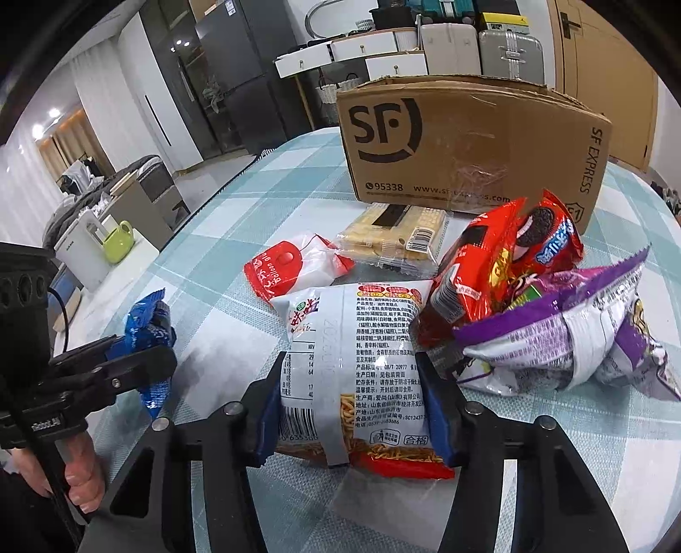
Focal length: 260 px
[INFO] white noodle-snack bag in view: true
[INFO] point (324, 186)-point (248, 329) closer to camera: point (248, 329)
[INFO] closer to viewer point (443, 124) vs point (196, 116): point (443, 124)
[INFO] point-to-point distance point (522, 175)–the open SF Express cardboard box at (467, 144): 5 cm
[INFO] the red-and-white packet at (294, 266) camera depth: 16 cm
